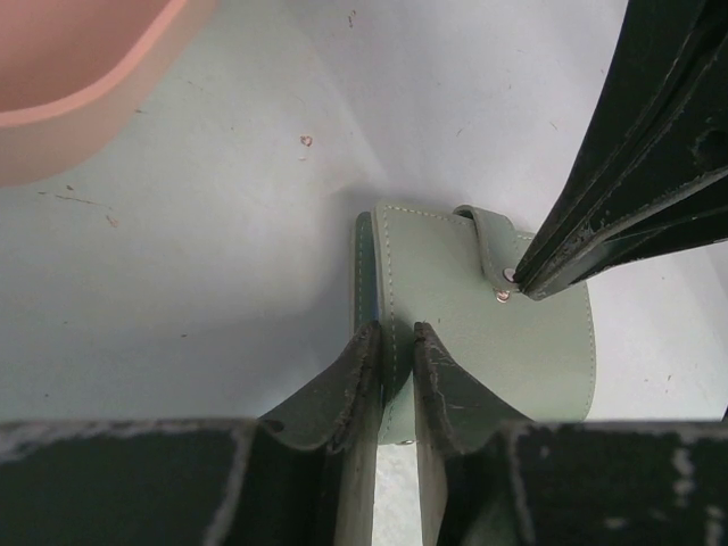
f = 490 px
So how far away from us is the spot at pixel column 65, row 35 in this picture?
The depth is 0.131 metres.
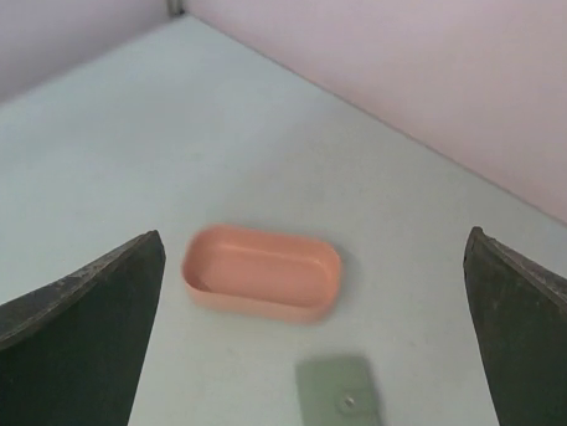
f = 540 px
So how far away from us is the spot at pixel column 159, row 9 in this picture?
The depth is 1.096 metres.
